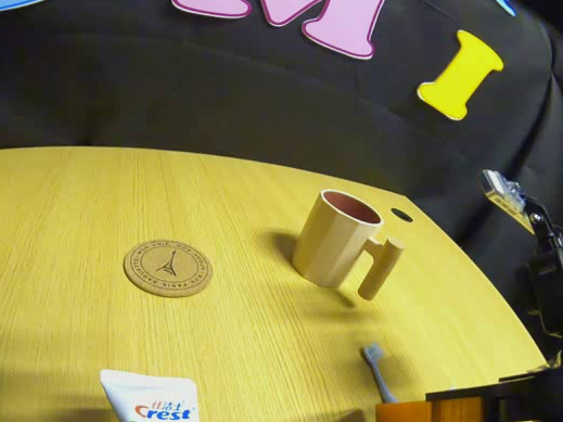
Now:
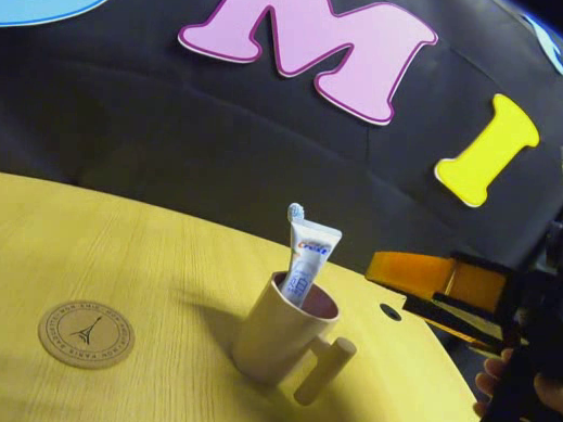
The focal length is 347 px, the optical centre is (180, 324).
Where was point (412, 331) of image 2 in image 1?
[427, 230]
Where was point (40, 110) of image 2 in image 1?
[40, 81]
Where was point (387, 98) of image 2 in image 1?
[367, 37]
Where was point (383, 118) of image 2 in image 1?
[366, 54]
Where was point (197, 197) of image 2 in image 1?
[209, 138]
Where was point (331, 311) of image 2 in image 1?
[374, 218]
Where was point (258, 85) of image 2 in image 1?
[253, 35]
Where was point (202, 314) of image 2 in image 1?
[255, 235]
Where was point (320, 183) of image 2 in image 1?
[321, 113]
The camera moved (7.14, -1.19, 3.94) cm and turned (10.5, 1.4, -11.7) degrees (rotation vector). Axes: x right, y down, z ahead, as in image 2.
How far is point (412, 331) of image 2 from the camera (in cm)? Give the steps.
Same point in image 1: (427, 230)
Lens distortion: too large to triangulate
Estimated depth: about 56.1 cm
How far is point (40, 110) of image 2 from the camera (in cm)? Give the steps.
Same point in image 1: (40, 81)
Lens distortion: too large to triangulate
Estimated depth: about 40.4 cm
